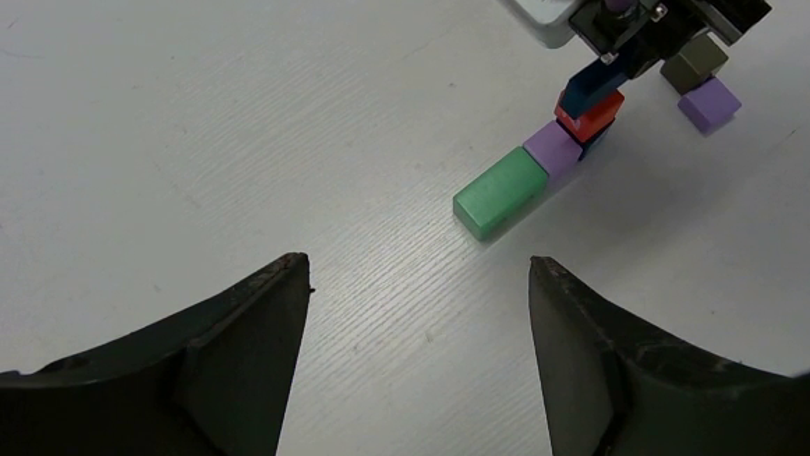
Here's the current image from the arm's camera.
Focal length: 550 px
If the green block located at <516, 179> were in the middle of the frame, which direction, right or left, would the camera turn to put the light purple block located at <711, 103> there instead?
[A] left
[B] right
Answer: [B] right
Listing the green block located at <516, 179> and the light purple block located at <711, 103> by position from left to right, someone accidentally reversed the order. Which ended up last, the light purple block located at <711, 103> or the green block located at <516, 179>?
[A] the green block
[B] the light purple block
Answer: [A] the green block
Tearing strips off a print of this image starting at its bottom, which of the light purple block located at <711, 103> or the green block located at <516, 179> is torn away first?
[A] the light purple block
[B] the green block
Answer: [B] the green block
